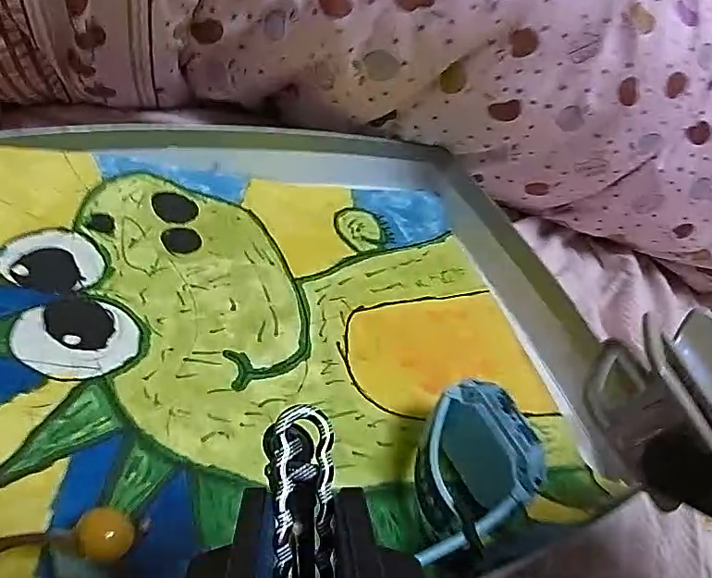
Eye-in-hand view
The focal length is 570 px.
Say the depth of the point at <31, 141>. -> 0.240m.
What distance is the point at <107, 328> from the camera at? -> 0.218m.
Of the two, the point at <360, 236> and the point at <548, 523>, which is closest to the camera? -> The point at <548, 523>.
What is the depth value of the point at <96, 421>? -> 0.188m.
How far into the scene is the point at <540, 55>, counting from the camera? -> 0.291m.
